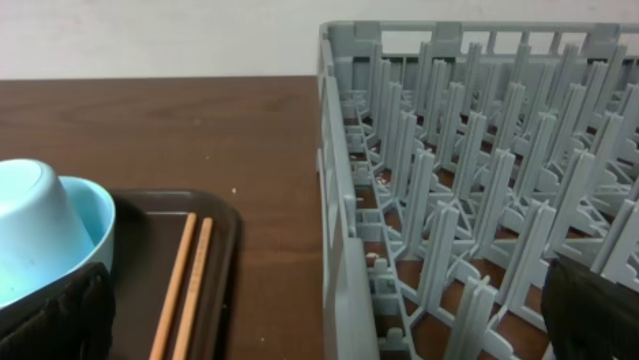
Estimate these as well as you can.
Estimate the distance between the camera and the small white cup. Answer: Approximately 247 mm.
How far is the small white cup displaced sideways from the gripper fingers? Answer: Left 169 mm.
